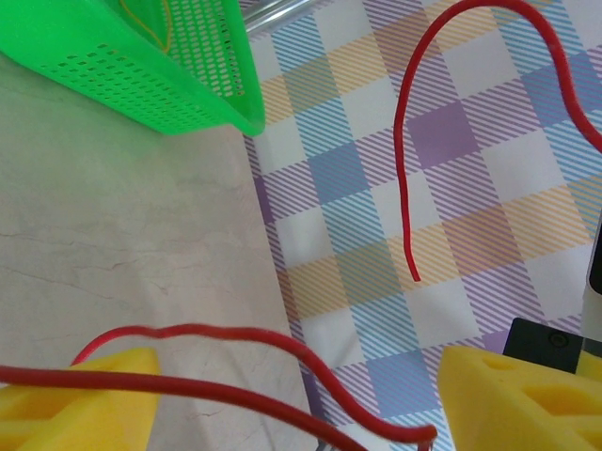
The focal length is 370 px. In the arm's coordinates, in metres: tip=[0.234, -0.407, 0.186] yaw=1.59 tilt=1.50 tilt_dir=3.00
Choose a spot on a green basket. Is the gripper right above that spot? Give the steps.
Green basket: pixel (95, 46)
Going straight down, the gripper lands: left of the picture
Error right in the picture ≈ -0.086 m (measured in the arm's xy plane; from this camera angle, the point appears right of the landing spot)
Error up in the picture ≈ 0.182 m
Picture right, in the arm's axes = (cos(yaw), sin(yaw)) = (cos(1.59), sin(1.59)) = (-0.019, 1.000)
Picture up, in the arm's axes = (-sin(yaw), cos(yaw)) = (-1.000, -0.019)
Move = error right · picture right + error up · picture up = -0.086 · (-0.019, 1.000) + 0.182 · (-1.000, -0.019) = (-0.180, -0.089) m
Goal = tip + move = (0.234, -0.407) + (-0.180, -0.089) = (0.054, -0.496) m
Distance to move = √((-0.180)² + (-0.089)²) = 0.201 m
Lined up (within 0.02 m)? 0.201 ≥ 0.02, so no
